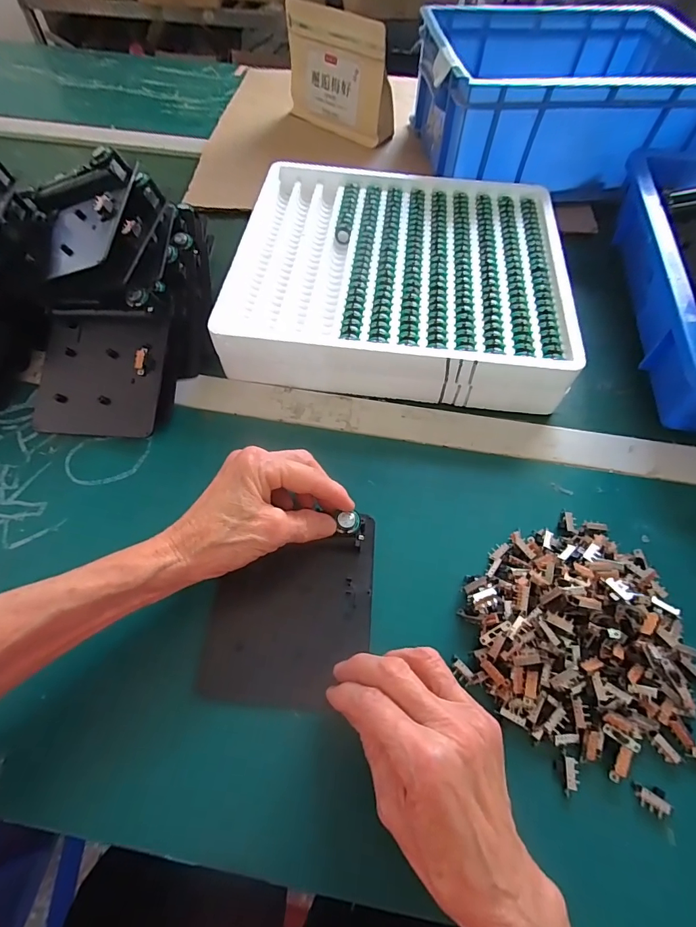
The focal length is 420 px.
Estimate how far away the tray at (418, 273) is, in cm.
44.5
